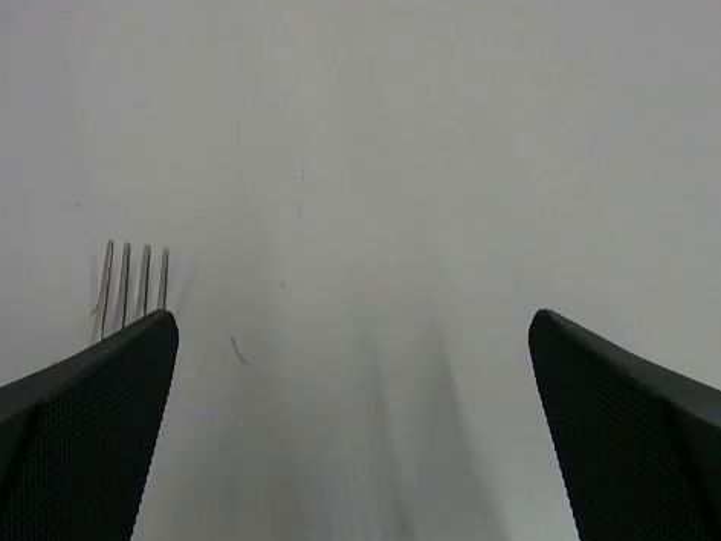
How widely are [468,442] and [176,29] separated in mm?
219

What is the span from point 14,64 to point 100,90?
0.04m

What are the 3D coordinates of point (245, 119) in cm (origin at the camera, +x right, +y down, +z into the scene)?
(-4.9, -6.4, 25.3)

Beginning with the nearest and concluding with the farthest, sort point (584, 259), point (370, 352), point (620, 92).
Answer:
point (370, 352) < point (584, 259) < point (620, 92)

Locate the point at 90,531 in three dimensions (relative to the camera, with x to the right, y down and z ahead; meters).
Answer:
(-0.047, 0.046, 0.105)

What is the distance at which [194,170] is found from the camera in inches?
9.44

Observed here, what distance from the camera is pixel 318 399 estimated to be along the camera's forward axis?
203 millimetres

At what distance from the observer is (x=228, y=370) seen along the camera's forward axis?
205mm

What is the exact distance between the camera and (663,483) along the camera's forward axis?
0.09m

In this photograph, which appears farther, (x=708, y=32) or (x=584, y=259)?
(x=708, y=32)

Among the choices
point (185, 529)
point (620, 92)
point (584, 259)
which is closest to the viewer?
point (185, 529)

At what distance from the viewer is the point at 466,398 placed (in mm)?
207

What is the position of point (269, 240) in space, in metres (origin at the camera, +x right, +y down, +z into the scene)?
(-0.035, -0.011, 0.229)

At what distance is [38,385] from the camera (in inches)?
3.87

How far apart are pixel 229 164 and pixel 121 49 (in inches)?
3.18

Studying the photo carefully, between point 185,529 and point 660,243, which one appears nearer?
point 185,529

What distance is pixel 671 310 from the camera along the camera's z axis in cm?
22.9

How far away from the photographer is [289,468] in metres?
0.19

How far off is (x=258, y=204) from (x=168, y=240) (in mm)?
37

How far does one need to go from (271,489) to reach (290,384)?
0.112 ft

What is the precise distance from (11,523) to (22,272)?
15.5 cm

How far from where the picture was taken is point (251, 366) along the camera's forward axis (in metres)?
0.21
